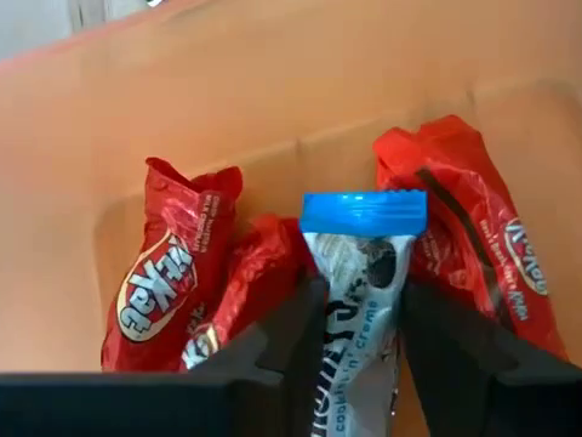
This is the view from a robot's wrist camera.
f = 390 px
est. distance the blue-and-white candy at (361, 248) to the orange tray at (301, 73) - 67 millimetres
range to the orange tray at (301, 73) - 128 millimetres
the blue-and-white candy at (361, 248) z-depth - 91 millimetres
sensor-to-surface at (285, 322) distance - 76 millimetres
